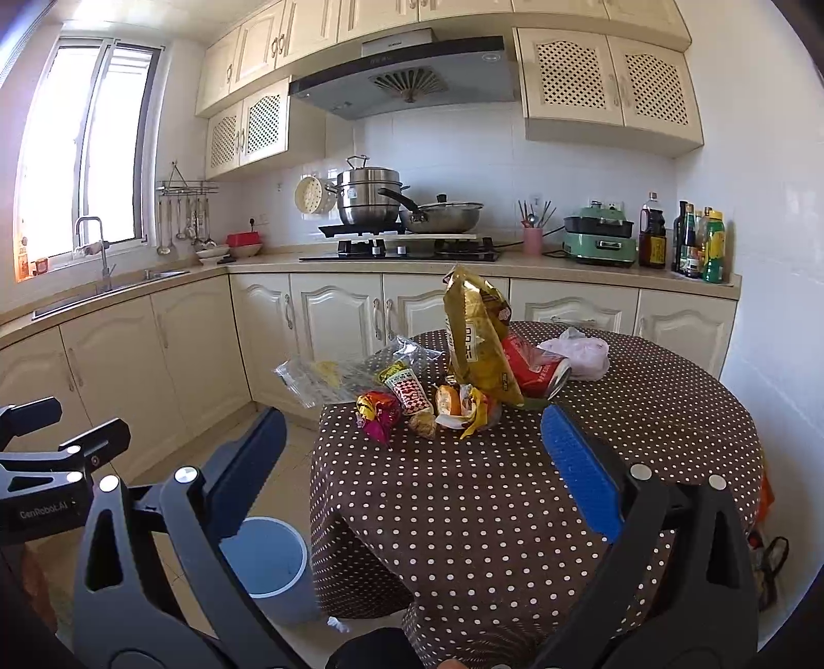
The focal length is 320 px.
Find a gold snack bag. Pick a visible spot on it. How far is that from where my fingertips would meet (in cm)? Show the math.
Where the fingertips would meet: pixel (417, 405), depth ≈ 12.9 cm
Gold snack bag: pixel (479, 314), depth ≈ 26.0 cm
Ahead = object depth − fingertip depth = 26.0 − 12.9 = 13.1 cm
Right of the fingertips ≈ 5.2 cm
Down from the fingertips ≈ -3.9 cm
Total distance = √(ahead² + right² + down²) = √(13.1² + 5.2² + (-3.9)²) = 14.6 cm
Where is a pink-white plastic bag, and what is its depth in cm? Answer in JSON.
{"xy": [587, 354], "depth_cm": 37.2}
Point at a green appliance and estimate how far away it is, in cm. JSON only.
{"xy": [599, 235], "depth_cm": 87.4}
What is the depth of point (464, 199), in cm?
141.6
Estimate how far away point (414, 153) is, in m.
1.441
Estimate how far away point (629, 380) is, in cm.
36.8
